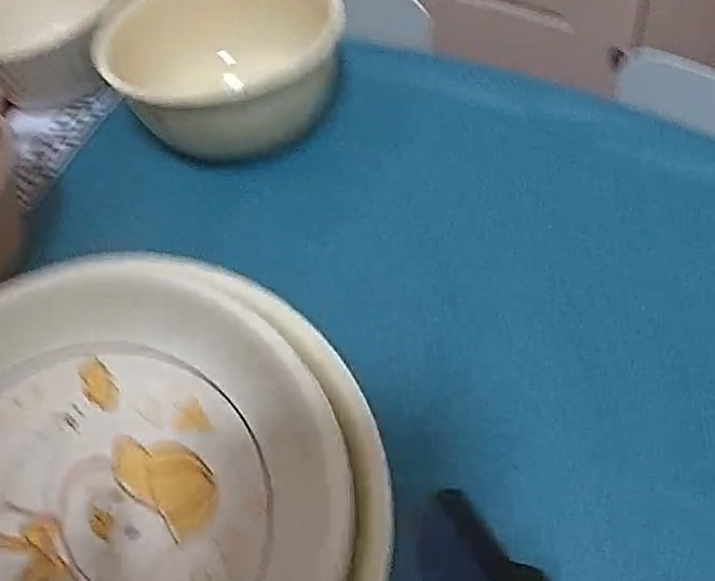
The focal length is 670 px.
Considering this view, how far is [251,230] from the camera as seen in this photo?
28.6 centimetres

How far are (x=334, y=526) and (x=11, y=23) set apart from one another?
13.57 inches

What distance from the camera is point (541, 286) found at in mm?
262

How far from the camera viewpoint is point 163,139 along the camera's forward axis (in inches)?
12.57

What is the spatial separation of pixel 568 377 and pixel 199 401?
137mm

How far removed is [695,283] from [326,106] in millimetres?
191

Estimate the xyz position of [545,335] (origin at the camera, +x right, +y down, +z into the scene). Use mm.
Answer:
(74, 16, 252)

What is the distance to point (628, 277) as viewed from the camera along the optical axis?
0.859 feet

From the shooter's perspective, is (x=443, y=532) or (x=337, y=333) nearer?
(x=443, y=532)

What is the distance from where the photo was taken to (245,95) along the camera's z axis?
0.259m

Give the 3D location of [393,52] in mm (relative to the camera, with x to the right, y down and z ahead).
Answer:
(24, -124, 335)

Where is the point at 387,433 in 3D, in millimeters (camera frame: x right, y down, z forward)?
(12, 51, 237)

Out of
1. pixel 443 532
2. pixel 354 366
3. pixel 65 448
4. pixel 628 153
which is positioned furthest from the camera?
pixel 628 153

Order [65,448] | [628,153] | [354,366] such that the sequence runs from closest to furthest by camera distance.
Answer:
[65,448]
[354,366]
[628,153]

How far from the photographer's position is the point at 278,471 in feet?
0.656

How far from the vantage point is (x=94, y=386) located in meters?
0.220

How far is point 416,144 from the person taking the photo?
303mm

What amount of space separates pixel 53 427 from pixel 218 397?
0.203 ft

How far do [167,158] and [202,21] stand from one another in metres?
0.080

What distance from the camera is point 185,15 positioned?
1.047ft

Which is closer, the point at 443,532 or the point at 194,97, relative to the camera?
the point at 443,532

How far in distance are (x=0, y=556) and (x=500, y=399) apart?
18.8 cm

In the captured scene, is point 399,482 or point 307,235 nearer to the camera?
point 399,482
